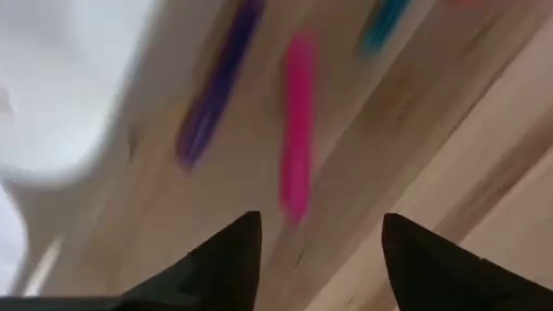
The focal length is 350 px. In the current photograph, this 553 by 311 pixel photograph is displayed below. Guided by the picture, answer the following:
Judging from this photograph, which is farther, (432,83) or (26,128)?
(26,128)

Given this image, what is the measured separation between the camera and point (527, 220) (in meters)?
0.17

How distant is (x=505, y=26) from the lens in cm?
14.7

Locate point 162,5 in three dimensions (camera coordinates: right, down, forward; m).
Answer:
(-0.051, -0.067, 0.160)

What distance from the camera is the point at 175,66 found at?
16.9 centimetres

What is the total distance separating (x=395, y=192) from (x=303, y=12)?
0.327 ft

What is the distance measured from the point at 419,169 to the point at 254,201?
0.290 feet

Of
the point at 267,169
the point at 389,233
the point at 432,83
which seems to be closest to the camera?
the point at 389,233

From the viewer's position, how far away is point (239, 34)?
0.529 ft

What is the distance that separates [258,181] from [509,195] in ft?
0.43

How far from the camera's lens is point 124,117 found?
180 millimetres

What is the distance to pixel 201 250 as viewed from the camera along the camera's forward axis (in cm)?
7.6

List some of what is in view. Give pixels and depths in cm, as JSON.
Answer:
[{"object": "pink marker", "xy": [298, 125], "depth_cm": 16.9}, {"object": "purple marker", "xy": [217, 77], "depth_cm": 16.8}]

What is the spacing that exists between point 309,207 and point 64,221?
142 millimetres

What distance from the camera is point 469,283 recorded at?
0.202 ft

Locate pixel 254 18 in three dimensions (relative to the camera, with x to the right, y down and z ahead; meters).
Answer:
(-0.010, -0.061, 0.158)

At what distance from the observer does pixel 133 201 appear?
196 mm

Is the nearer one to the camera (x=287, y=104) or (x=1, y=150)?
(x=287, y=104)
